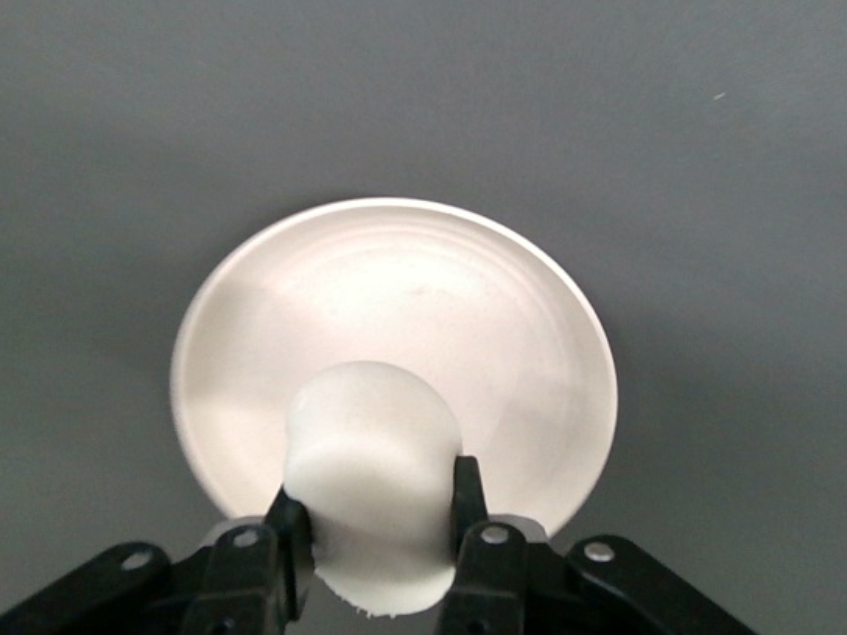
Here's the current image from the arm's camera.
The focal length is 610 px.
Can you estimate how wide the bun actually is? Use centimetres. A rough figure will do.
It measures about 4 centimetres.

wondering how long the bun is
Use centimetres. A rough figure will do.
Around 6 centimetres, longest side.

